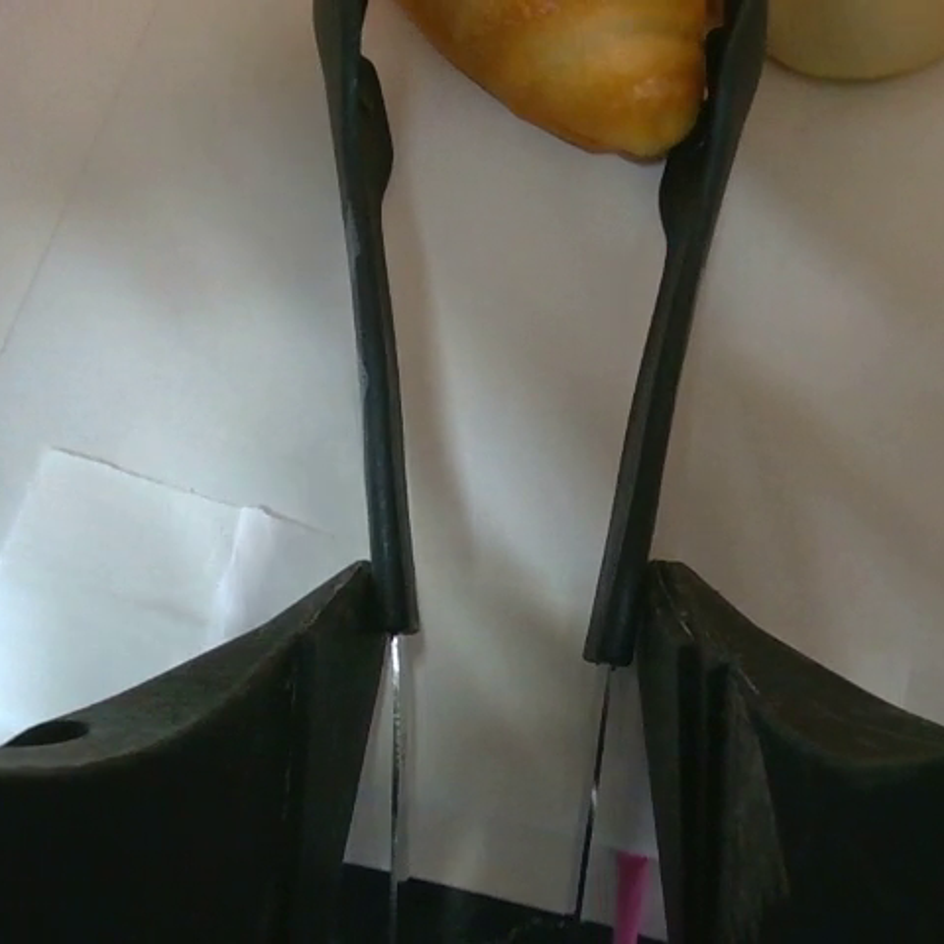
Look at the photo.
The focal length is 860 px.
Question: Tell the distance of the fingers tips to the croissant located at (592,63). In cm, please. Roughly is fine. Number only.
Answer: 9

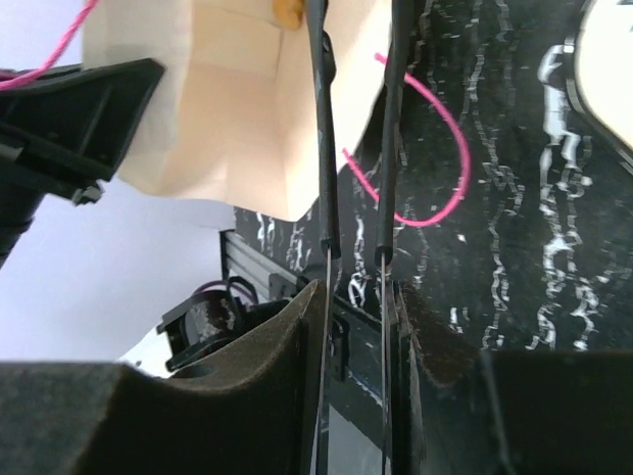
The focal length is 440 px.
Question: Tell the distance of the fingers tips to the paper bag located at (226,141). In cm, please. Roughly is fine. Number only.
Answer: 25

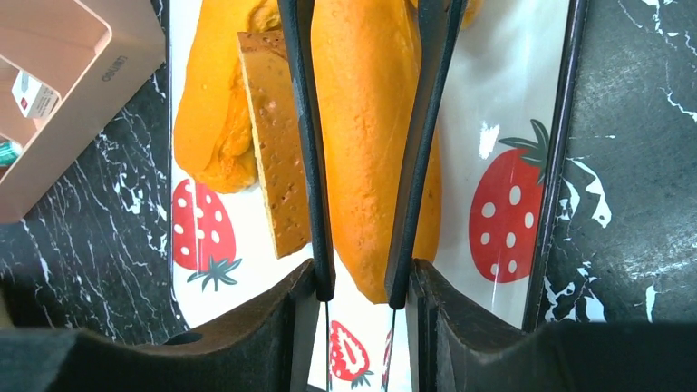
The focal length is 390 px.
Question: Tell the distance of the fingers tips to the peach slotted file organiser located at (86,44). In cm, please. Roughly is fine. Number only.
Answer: 34

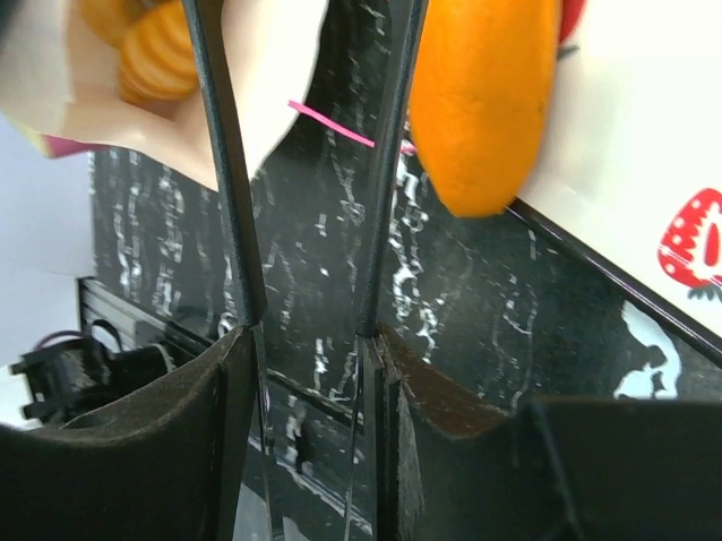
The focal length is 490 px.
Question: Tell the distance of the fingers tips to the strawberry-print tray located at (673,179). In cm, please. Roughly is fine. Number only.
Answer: 16

